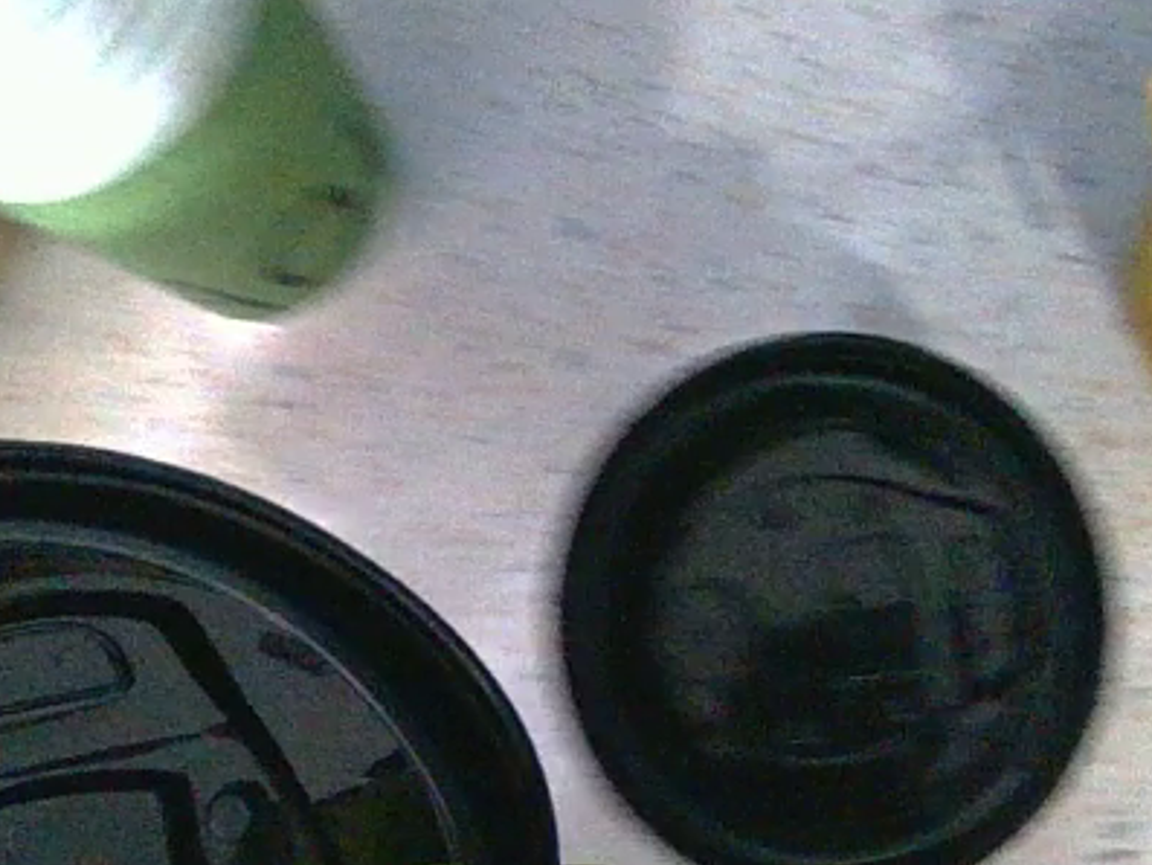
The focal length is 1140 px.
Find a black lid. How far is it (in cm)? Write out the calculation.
Pixel: (834, 590)
Opposite edges: (636, 422), (1028, 814)
Apparent size = √((1028 − 636)² + (814 − 422)²) = 554 px
Real size ≈ 9.2 cm
Depth = focal length × real size / apparent size = 1140 × 9.2 / 554 = 18.9 cm
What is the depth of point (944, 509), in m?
0.197
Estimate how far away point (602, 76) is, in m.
0.277
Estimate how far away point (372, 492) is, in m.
0.272
